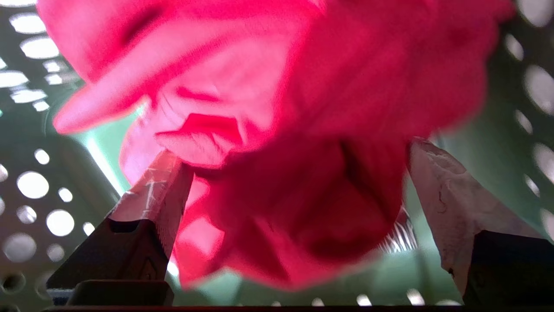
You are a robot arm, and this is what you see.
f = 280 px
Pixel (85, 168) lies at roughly 9.8 inches from the camera.
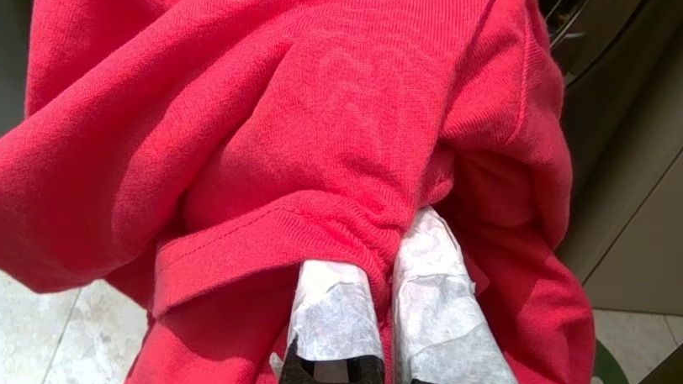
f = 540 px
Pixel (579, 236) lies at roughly 34.3 inches from the camera.
